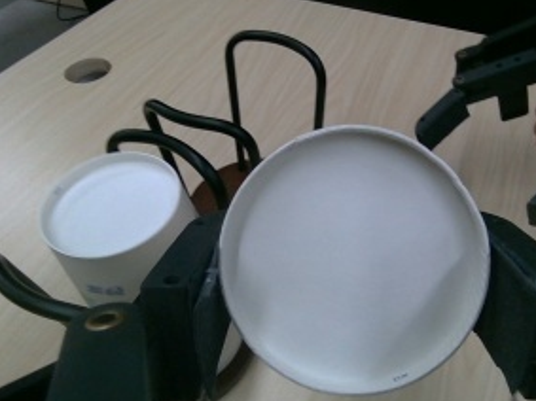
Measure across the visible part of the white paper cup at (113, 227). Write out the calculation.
Real span ≈ 5.1 cm
Endpoints: (62, 263), (180, 181)
Span in the image = √((180 - 62)² + (263 - 181)²) = 144 px
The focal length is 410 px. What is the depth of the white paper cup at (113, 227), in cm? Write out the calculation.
Depth = focal length × real span / span in the image = 410 × 5.1 / 144 = 14.5 cm
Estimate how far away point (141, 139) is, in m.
0.19
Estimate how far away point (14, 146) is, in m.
0.37
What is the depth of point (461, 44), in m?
0.48
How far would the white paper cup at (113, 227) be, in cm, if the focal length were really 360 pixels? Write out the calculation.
Depth = focal length × real span / span in the image = 360 × 5.1 / 144 = 12.7 cm
